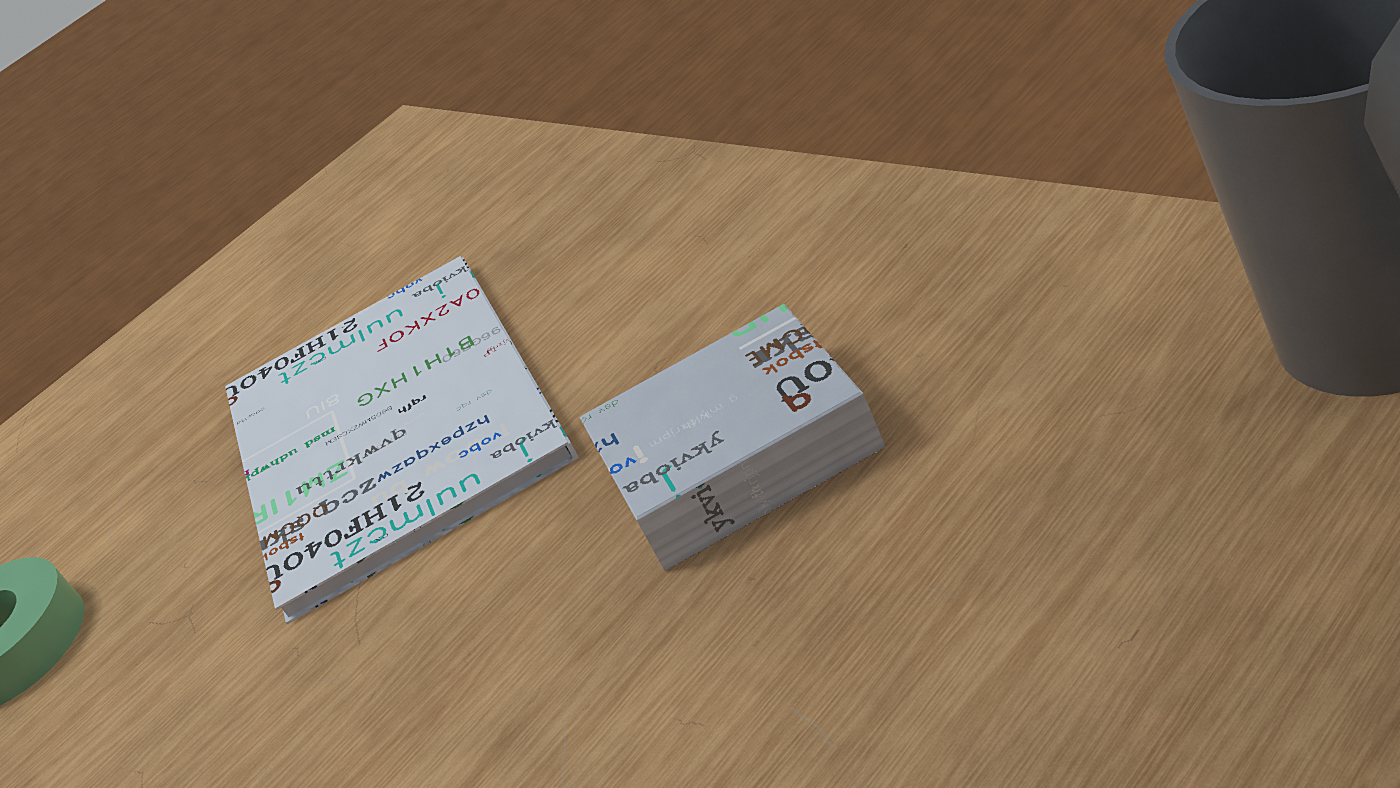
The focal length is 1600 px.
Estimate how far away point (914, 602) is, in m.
0.490
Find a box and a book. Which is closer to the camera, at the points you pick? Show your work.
Box: at (731, 434), depth ≈ 54.5 cm
Book: at (388, 436), depth ≈ 66.0 cm
Depths: 54.5 < 66.0
Answer: box
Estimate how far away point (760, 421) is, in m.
0.544
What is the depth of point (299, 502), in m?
0.647
